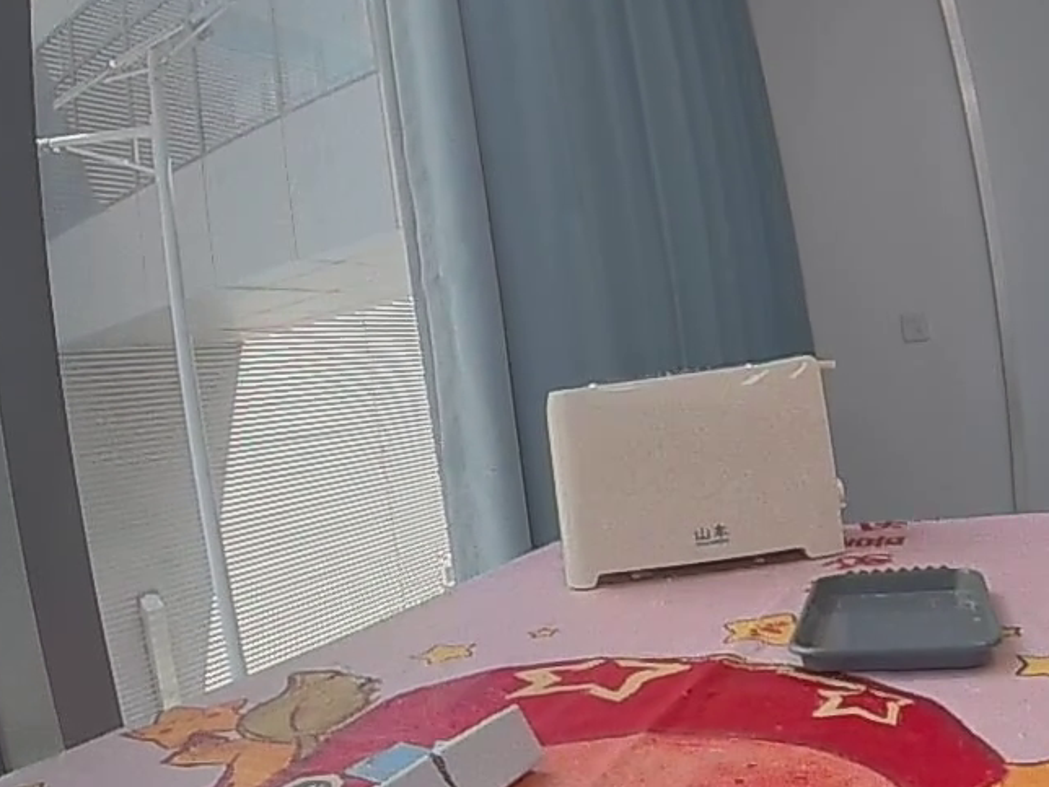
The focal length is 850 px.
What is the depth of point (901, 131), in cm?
238.2
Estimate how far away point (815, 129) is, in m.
2.52
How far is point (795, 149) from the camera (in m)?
2.57
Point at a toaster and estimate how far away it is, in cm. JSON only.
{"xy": [694, 468], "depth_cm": 64.5}
